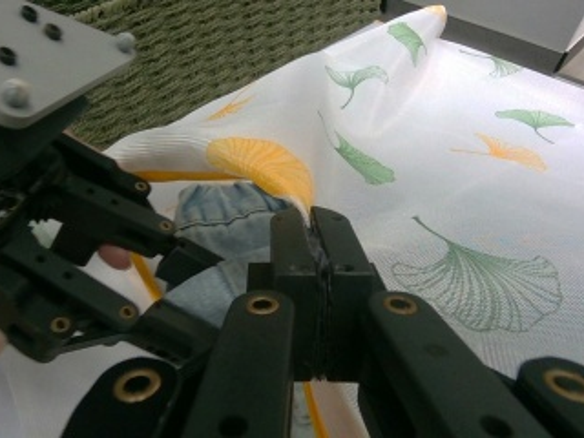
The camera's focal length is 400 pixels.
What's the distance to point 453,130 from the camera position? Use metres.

It's roughly 0.350 m from the lens.

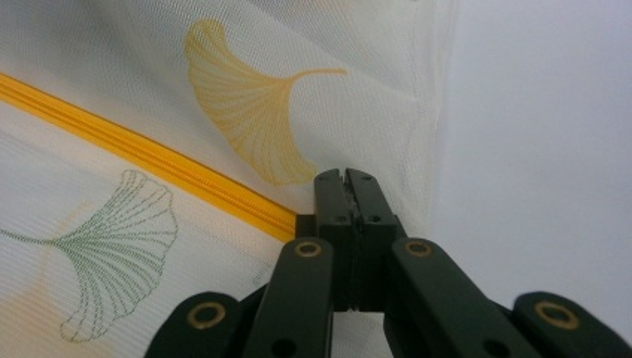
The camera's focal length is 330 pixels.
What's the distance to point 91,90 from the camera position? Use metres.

It's roughly 0.117 m from the lens.

